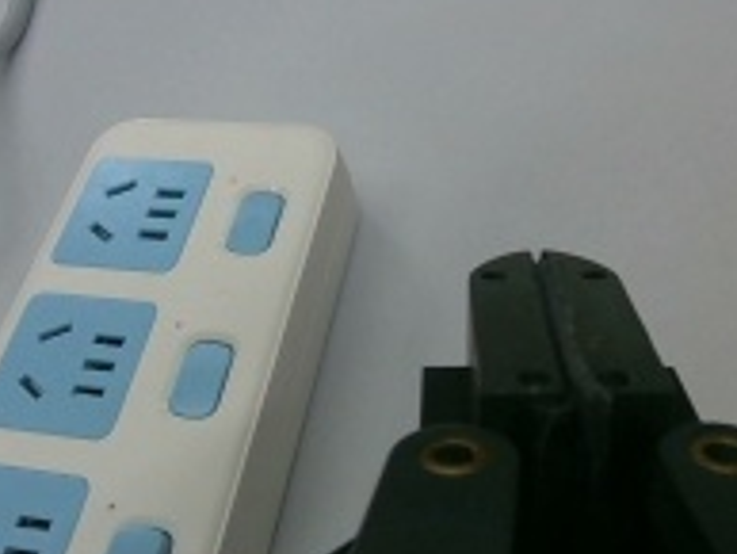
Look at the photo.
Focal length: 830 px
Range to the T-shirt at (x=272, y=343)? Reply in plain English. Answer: I can't find the T-shirt in this picture.
